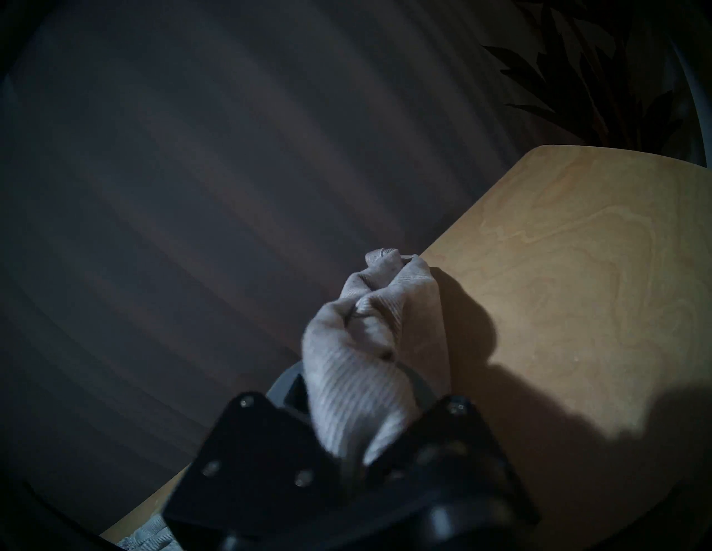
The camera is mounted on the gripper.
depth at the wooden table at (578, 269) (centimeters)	15.7
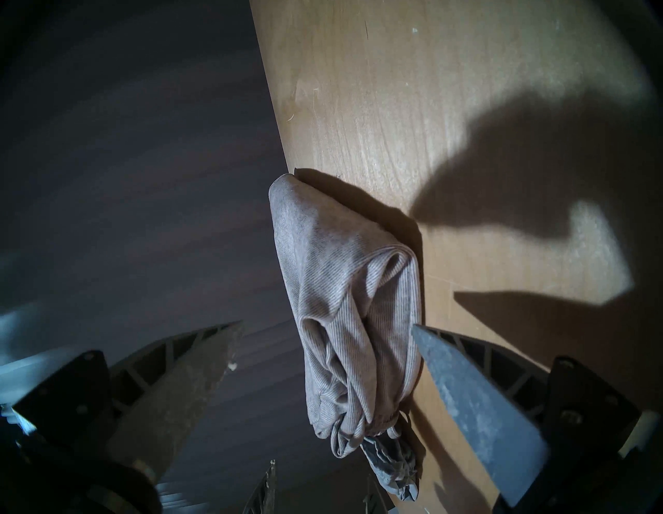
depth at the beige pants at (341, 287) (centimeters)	14.1
